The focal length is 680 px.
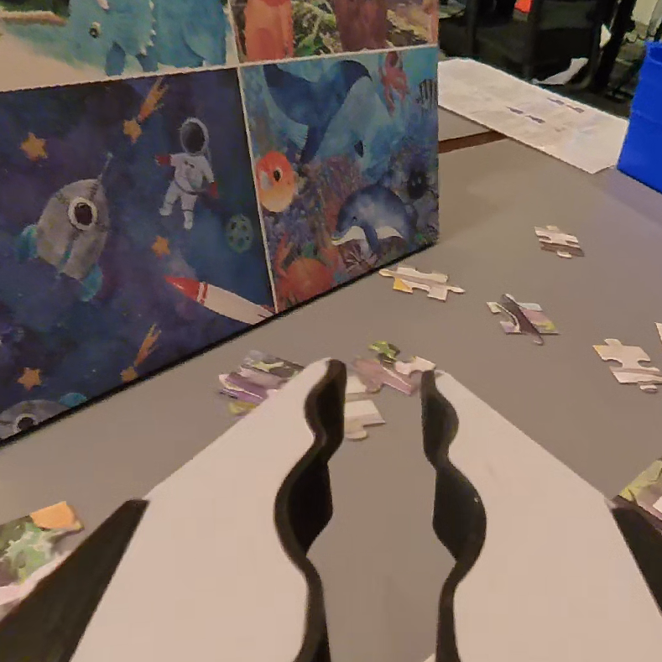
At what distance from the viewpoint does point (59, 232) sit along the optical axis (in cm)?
26.1

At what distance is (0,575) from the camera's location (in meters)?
0.208

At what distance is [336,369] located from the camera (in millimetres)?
132

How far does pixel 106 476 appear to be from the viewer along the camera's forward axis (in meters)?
0.248
